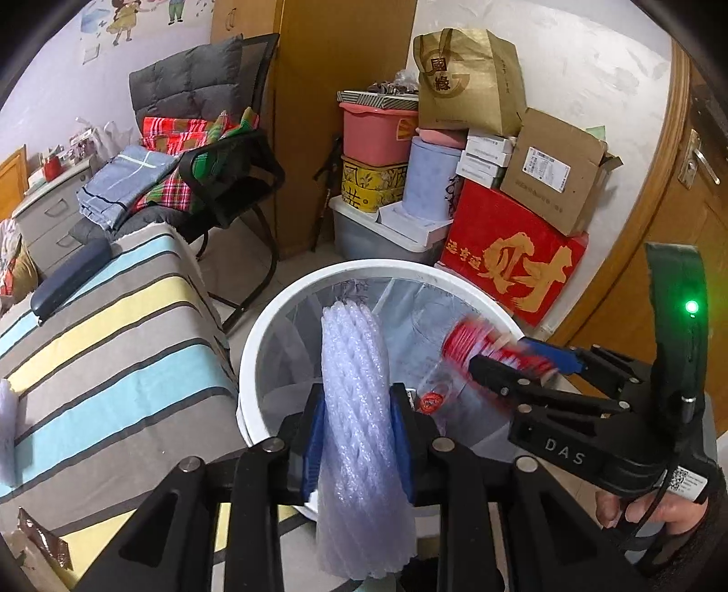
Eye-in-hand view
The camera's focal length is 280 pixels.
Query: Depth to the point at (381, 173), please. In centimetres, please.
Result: 80.4
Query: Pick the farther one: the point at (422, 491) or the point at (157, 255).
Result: point at (157, 255)
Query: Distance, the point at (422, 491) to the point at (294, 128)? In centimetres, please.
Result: 92.4
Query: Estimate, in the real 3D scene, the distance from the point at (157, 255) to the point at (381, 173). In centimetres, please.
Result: 73.5
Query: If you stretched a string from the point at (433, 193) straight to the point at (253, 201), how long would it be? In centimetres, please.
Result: 51.9
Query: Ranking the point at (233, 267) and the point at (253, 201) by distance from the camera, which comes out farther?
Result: point at (233, 267)
